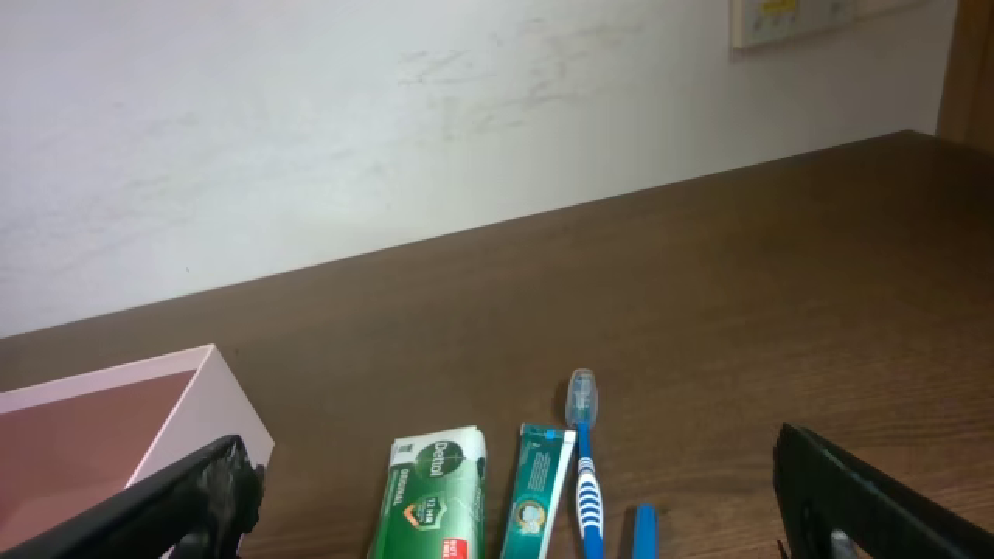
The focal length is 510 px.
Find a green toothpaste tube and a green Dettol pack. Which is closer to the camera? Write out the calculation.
Green toothpaste tube: pixel (544, 455), depth ≈ 29.0 cm
Green Dettol pack: pixel (429, 528), depth ≈ 24.2 cm
Compare the depths: 24.2 < 29.0
Answer: green Dettol pack
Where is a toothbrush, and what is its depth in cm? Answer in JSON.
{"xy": [581, 401], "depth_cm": 31.0}
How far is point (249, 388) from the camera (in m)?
0.429
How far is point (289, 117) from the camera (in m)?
0.551
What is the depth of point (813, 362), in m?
0.325
